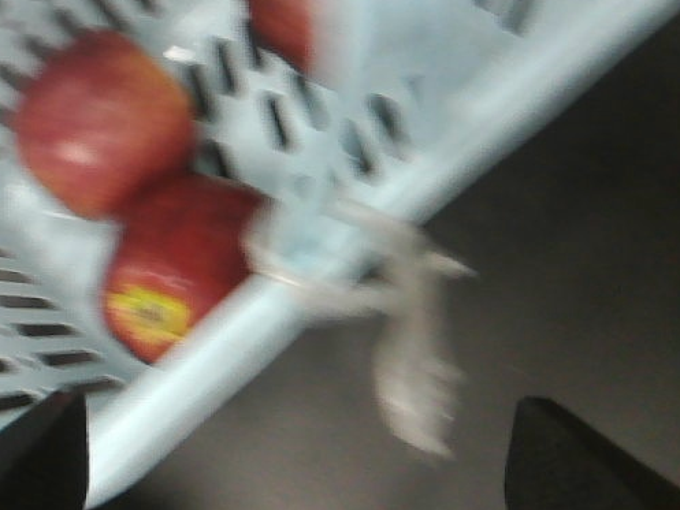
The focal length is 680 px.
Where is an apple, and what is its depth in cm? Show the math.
Position in the image: (177, 264)
Edge pixels: (106, 322), (244, 189)
Span in the image = √((244 - 106)² + (322 - 189)²) = 192 px
Real span ≈ 7.7 cm
Depth = focal length · real span / span in the image = 680 · 7.7 / 192 = 27.3 cm
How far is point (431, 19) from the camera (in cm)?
16.3
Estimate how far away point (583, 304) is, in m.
0.30
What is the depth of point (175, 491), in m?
0.32
